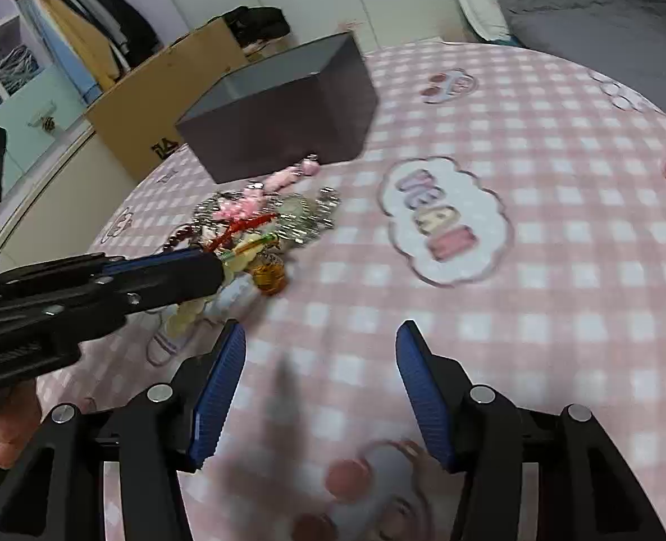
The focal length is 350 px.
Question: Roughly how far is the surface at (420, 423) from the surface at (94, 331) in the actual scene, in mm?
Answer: 103

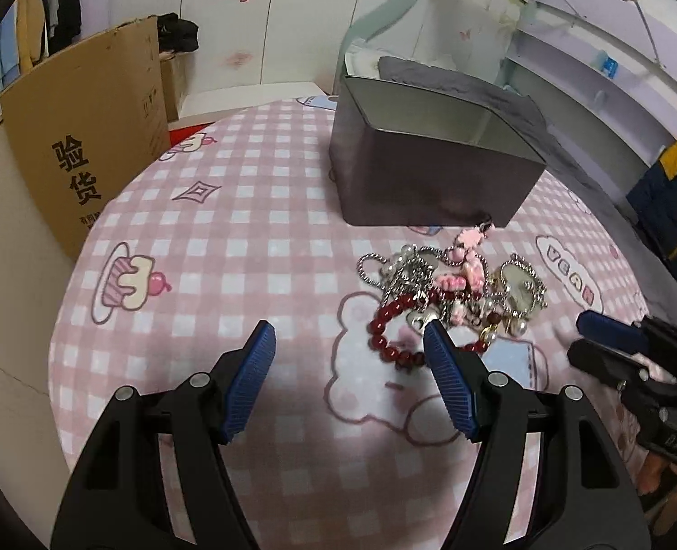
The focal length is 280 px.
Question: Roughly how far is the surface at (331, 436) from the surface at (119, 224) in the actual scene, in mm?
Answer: 177

